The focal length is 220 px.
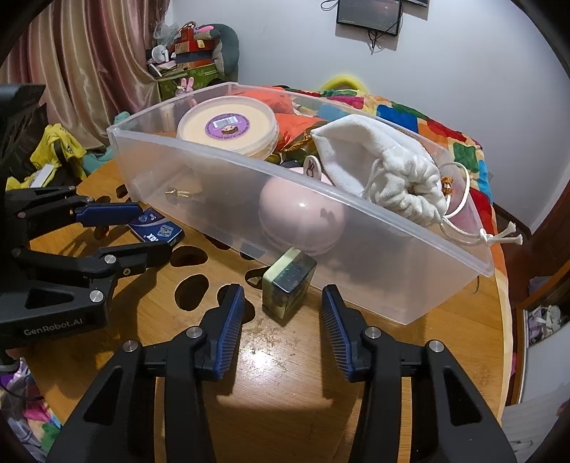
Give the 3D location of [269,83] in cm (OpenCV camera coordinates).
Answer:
(-9.2, -122.8, 145.6)

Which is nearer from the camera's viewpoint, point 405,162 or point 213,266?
point 405,162

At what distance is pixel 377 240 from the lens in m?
0.085

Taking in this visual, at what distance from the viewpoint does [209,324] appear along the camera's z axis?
80 mm

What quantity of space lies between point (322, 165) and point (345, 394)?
0.145m

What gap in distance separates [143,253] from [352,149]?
5.69 inches

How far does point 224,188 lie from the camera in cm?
10.6

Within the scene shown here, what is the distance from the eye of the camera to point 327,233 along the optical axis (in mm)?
96

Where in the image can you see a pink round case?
[301,217]

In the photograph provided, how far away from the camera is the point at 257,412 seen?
8.5 centimetres

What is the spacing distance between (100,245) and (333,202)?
183 mm

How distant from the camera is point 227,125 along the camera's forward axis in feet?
0.421

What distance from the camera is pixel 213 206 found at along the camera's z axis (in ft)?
0.403

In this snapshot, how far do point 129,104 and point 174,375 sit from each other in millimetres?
2009

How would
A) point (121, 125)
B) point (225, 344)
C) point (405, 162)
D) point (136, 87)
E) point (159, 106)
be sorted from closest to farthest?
point (225, 344) → point (405, 162) → point (121, 125) → point (159, 106) → point (136, 87)

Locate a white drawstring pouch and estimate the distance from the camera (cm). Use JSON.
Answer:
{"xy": [385, 167], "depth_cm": 9.7}

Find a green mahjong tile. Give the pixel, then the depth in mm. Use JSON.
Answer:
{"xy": [289, 285], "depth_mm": 100}

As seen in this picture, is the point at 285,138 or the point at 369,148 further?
the point at 285,138

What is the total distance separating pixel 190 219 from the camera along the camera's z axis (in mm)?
150

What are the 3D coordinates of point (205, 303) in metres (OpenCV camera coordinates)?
(-0.046, 0.041, 0.123)
